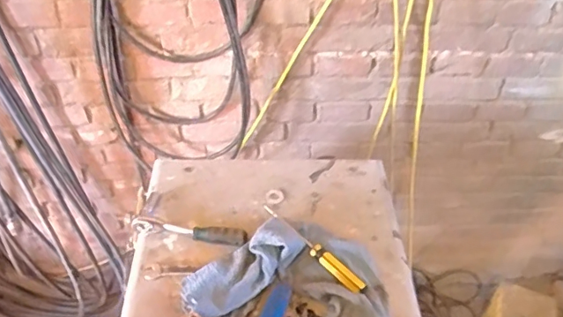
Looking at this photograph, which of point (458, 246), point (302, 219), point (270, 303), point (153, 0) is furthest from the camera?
point (458, 246)

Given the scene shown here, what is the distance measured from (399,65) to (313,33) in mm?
209

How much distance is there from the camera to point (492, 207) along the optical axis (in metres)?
1.450

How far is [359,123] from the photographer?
4.010 feet

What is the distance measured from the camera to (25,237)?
1507 mm

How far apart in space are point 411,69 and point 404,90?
0.055m

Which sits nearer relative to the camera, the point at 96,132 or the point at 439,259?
the point at 96,132

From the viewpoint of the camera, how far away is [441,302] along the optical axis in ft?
5.449

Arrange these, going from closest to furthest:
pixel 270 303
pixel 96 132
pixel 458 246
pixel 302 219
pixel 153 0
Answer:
pixel 270 303, pixel 302 219, pixel 153 0, pixel 96 132, pixel 458 246

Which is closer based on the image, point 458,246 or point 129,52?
point 129,52

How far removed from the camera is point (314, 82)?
114.9cm

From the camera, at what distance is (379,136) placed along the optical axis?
1223mm

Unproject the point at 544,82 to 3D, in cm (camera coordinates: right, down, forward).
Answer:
(62.8, -18.1, 116.9)

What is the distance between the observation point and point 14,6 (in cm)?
103.3

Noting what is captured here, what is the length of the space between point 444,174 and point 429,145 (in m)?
0.122

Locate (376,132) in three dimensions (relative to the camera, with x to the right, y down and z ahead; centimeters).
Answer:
(23.5, -6.5, 121.5)

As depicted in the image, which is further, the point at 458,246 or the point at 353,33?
the point at 458,246

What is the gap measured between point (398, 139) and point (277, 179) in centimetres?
58.6

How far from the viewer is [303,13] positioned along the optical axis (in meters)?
1.035

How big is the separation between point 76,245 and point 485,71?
123.4cm

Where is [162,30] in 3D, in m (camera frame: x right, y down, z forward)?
(-0.256, -0.275, 1.064)

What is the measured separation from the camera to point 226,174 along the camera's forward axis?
752 mm

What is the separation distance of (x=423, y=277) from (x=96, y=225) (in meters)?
1.045
